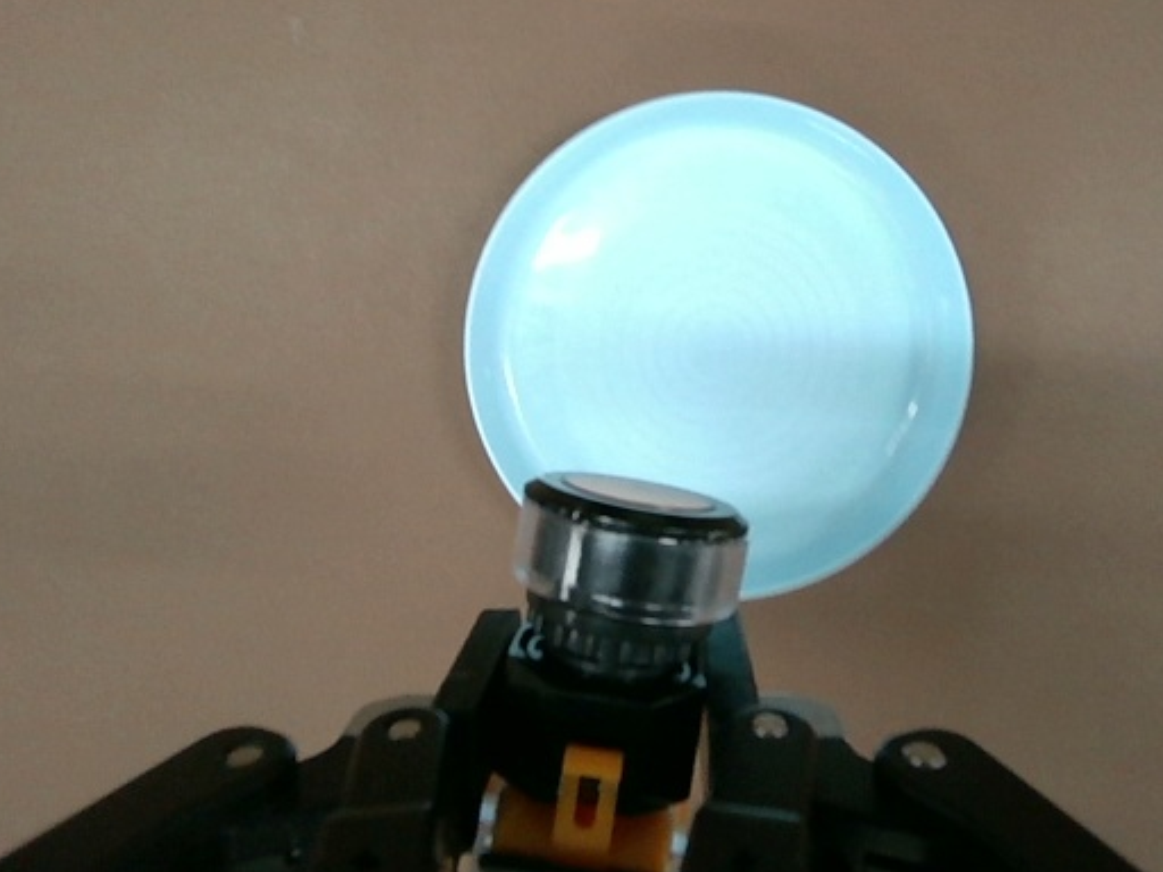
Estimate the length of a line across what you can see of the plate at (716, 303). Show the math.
Real size: about 18.8 cm
Opposite edges: (494, 228), (956, 430)
Size in pixels = sqrt((956 - 494)^2 + (430 - 228)^2) = 504 px
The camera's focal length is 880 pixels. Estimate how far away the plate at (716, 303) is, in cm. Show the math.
Distance from the camera = focal length * real size / size in pixels = 880 * 18.8 / 504 = 32.8 cm
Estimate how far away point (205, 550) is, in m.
0.344
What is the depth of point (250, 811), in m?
0.104
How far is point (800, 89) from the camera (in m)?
0.334
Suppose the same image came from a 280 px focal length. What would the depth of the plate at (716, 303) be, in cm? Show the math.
Distance from the camera = focal length * real size / size in pixels = 280 * 18.8 / 504 = 10.4 cm
